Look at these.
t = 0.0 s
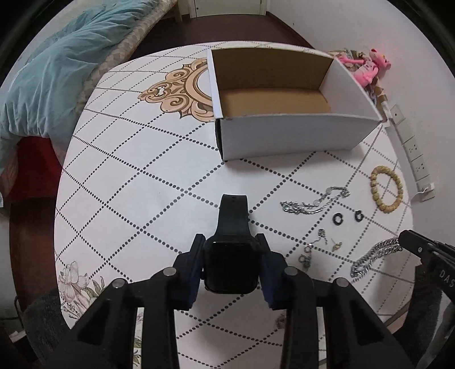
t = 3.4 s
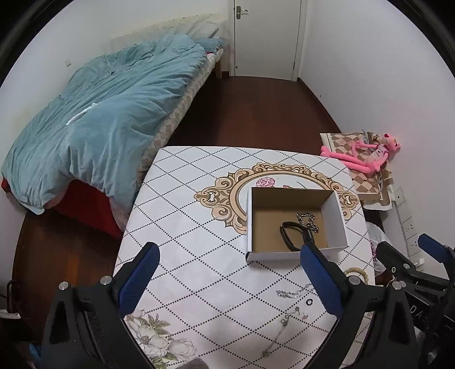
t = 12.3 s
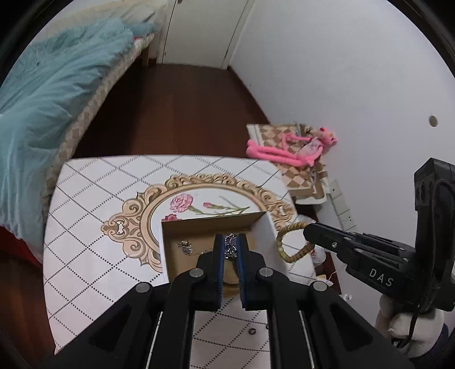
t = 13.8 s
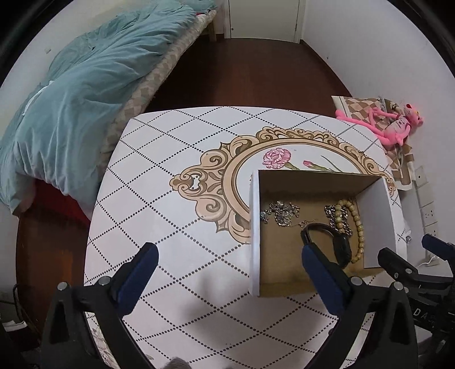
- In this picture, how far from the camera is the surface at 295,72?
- ~112.6 centimeters
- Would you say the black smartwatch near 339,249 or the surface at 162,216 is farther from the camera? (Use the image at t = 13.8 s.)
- the surface at 162,216
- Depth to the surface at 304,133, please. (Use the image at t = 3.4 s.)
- ~125.9 centimeters
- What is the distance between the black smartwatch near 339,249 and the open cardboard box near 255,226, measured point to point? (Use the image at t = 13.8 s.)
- ~13.1 centimeters
